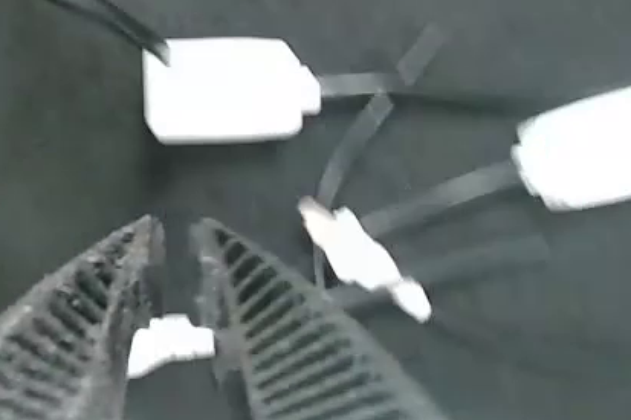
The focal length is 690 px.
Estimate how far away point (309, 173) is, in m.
0.25
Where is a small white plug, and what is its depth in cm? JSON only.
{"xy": [358, 258], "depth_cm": 23.1}
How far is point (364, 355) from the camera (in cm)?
9.5
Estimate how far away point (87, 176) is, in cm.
24.3
